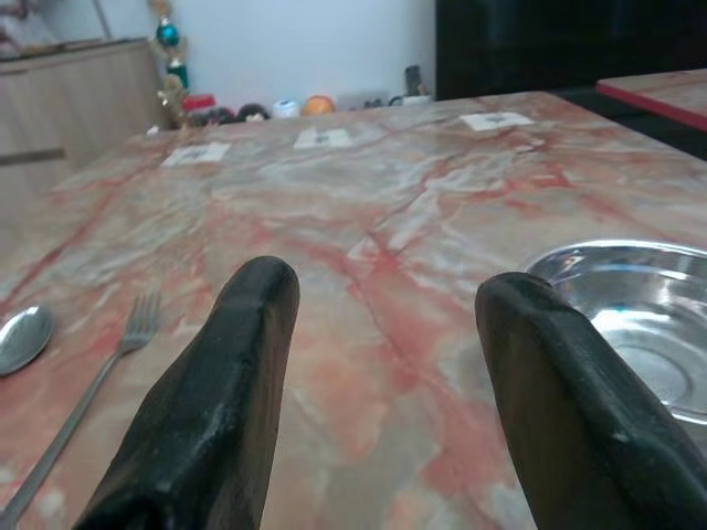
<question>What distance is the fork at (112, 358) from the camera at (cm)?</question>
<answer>31.0 centimetres</answer>
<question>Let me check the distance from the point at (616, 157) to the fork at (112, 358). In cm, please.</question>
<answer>58.8 centimetres</answer>
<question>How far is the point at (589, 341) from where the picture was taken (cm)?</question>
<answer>6.9 centimetres</answer>
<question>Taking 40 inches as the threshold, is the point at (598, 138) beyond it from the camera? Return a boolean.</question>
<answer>false</answer>
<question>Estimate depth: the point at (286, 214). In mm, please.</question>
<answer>495 millimetres</answer>
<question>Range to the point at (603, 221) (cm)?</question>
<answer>41.2 centimetres</answer>
